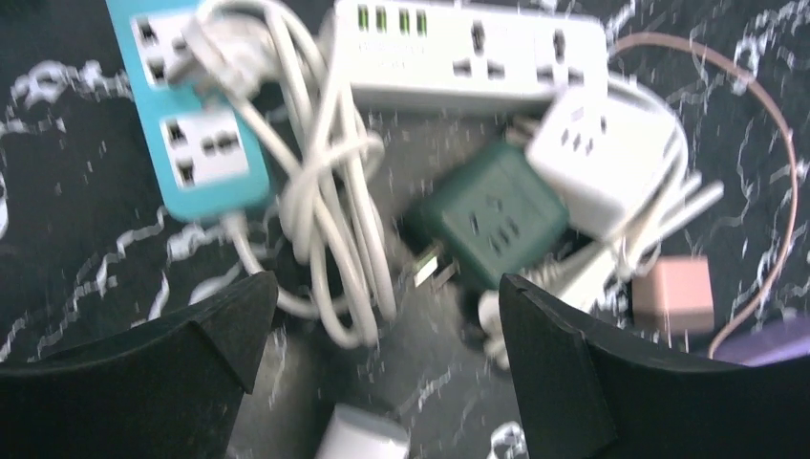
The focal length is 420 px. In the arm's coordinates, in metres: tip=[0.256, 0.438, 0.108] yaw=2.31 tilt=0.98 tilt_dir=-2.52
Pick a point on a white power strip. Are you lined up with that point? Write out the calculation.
White power strip: at (467, 53)
Where the gripper would land if lowered straight down: (373, 281)
Gap right in the image: about 0.053 m
Gap up in the image: about 0.122 m
Image right, in the arm's axes = (cos(yaw), sin(yaw)) = (cos(2.31), sin(2.31)) = (-0.674, 0.739)
Image up, in the arm's axes = (-sin(yaw), cos(yaw)) = (-0.739, -0.674)
Move = gap right * image right + gap up * image up = 0.053 * (-0.674, 0.739) + 0.122 * (-0.739, -0.674) = (-0.126, -0.043) m
Goal = tip + move = (0.256, 0.438) + (-0.126, -0.043) = (0.130, 0.395) m
Distance to move = sqrt((-0.126)^2 + (-0.043)^2) = 0.133 m
Lined up (within 0.02 m)? 0.133 >= 0.02, so no
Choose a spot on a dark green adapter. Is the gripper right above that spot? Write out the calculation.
Dark green adapter: at (488, 225)
Where the gripper would land if lowered straight down: (373, 281)
Gap right in the image: about 0.053 m
Gap up in the image: about 0.025 m
Image right, in the arm's axes = (cos(yaw), sin(yaw)) = (cos(2.31), sin(2.31)) = (-0.674, 0.739)
Image up, in the arm's axes = (-sin(yaw), cos(yaw)) = (-0.739, -0.674)
Move = gap right * image right + gap up * image up = 0.053 * (-0.674, 0.739) + 0.025 * (-0.739, -0.674) = (-0.054, 0.022) m
Goal = tip + move = (0.256, 0.438) + (-0.054, 0.022) = (0.202, 0.460) m
Distance to move = sqrt((-0.054)^2 + 0.022^2) = 0.058 m
Lined up (within 0.02 m)? 0.058 >= 0.02, so no
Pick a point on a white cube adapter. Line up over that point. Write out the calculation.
White cube adapter: at (602, 157)
Where the gripper would land if lowered straight down: (373, 281)
Gap right in the image: about 0.113 m
Gap up in the image: about 0.060 m
Image right, in the arm's axes = (cos(yaw), sin(yaw)) = (cos(2.31), sin(2.31)) = (-0.674, 0.739)
Image up, in the arm's axes = (-sin(yaw), cos(yaw)) = (-0.739, -0.674)
Move = gap right * image right + gap up * image up = 0.113 * (-0.674, 0.739) + 0.060 * (-0.739, -0.674) = (-0.121, 0.043) m
Goal = tip + move = (0.256, 0.438) + (-0.121, 0.043) = (0.135, 0.481) m
Distance to move = sqrt((-0.121)^2 + 0.043^2) = 0.128 m
Lined up to begin with (within 0.02 m)? 0.128 >= 0.02, so no
